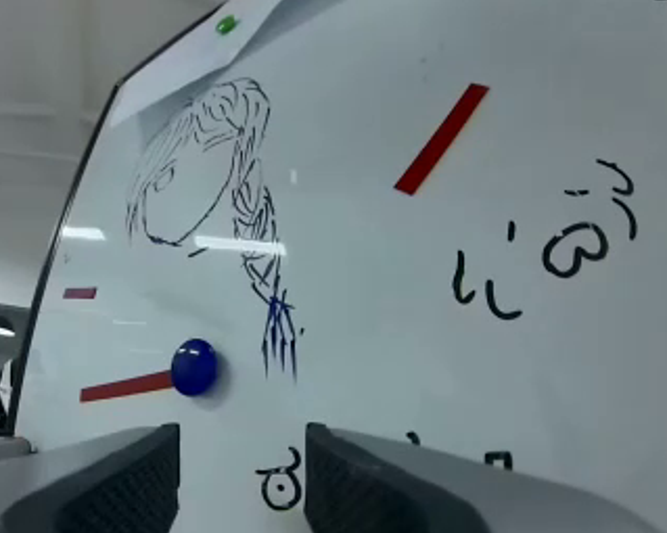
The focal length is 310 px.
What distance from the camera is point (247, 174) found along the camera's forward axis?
19.5cm

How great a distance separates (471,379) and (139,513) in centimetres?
11.8

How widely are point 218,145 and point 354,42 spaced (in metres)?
0.131

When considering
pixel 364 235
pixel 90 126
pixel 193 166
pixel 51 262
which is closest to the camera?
pixel 364 235

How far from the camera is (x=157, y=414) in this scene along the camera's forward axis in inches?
5.70

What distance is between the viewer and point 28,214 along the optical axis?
7.814 ft

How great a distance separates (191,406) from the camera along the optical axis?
0.141 m

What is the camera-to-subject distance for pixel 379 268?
0.462 ft

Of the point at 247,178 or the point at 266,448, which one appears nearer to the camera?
the point at 266,448

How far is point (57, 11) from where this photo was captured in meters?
1.315

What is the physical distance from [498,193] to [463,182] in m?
0.016

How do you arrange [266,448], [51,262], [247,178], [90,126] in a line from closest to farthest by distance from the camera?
[266,448]
[247,178]
[51,262]
[90,126]

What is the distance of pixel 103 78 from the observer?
6.304 feet

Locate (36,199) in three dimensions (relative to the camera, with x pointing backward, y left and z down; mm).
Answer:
(-2416, 3170, -767)

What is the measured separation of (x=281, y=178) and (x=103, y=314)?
6.58 inches

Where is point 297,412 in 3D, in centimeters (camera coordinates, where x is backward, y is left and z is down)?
(-12.6, 1.3, 6.2)

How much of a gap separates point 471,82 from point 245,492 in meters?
0.234

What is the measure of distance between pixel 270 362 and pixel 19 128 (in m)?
3.497

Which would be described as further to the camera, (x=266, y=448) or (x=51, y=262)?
(x=51, y=262)

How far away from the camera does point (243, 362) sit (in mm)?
143

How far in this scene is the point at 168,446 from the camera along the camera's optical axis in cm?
8.7

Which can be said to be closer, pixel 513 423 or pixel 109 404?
pixel 513 423

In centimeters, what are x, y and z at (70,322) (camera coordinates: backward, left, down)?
(-20.7, 22.2, 5.1)
